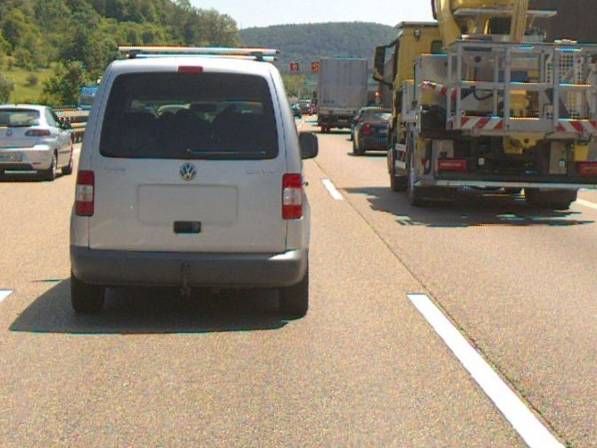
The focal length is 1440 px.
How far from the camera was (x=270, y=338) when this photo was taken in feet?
30.8

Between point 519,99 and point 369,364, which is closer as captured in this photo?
point 369,364

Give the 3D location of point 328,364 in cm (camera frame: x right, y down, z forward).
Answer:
(18, 78, 860)

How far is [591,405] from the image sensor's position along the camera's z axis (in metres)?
7.38

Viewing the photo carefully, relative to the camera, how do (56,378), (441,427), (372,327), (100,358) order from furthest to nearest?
(372,327)
(100,358)
(56,378)
(441,427)

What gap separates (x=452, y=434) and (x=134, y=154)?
3690 millimetres

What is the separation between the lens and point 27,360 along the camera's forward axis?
8.60 m

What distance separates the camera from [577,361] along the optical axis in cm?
865

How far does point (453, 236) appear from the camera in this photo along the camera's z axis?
55.3ft

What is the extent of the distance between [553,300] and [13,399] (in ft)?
17.4

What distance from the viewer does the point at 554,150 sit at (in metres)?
21.2

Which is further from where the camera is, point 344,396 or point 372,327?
point 372,327

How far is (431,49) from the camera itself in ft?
84.3

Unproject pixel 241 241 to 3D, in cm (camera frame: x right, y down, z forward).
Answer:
(-38, 11, 965)

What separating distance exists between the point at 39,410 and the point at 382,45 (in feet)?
65.8

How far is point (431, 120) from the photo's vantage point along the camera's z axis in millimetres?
20784

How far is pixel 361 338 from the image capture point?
943 centimetres

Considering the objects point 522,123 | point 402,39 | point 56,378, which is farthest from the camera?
point 402,39

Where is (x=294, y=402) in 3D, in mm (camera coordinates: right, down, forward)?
(-21, 867, 7460)

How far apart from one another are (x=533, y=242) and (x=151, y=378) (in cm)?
877

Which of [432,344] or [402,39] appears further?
[402,39]

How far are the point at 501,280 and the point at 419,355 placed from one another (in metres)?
3.86

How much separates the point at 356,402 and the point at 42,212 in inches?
509
